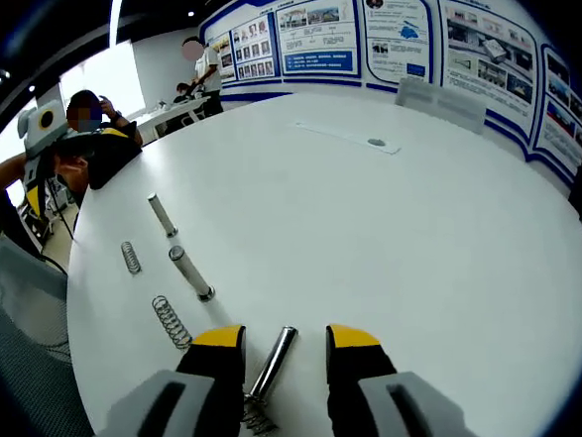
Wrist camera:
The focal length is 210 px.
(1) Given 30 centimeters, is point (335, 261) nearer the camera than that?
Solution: yes
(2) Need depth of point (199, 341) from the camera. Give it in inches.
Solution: 3.1 inches
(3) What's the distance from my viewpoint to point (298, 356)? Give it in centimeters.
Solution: 11.9 centimeters
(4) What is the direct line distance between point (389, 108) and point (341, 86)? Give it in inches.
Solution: 66.9 inches
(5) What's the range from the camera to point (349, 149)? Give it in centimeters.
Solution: 35.7 centimeters
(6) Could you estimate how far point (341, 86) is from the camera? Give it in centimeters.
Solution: 198.6 centimeters
